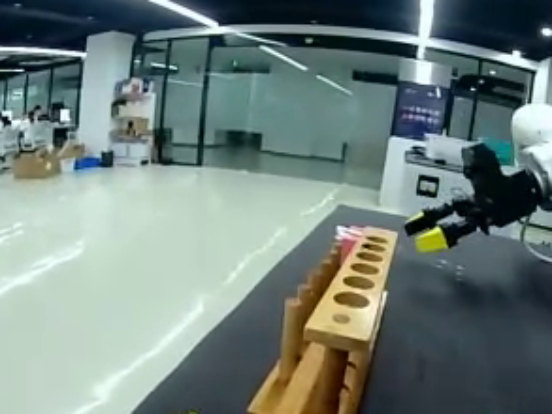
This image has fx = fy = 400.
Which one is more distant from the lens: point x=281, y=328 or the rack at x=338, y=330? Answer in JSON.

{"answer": "point x=281, y=328"}

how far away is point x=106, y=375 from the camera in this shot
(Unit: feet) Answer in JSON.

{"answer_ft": 4.7}

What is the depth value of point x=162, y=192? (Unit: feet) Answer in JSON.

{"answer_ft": 14.9}

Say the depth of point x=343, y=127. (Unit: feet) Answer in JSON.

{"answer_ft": 19.0}

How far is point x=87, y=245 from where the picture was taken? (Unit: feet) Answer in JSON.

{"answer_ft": 9.8}

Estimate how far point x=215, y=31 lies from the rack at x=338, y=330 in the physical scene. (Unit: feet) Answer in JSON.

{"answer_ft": 21.0}

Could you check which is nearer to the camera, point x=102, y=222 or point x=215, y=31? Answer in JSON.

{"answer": "point x=102, y=222"}

